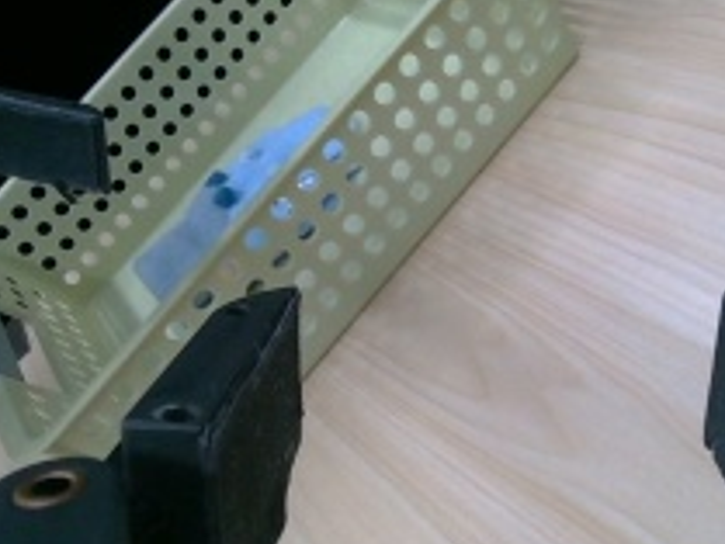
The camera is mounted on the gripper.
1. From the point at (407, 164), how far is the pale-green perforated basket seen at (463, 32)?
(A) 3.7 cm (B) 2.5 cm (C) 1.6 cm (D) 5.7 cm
(D) 5.7 cm
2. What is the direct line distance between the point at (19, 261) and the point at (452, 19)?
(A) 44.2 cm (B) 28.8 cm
(B) 28.8 cm
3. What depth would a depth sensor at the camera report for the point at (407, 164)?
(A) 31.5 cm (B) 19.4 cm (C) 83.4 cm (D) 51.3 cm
(A) 31.5 cm
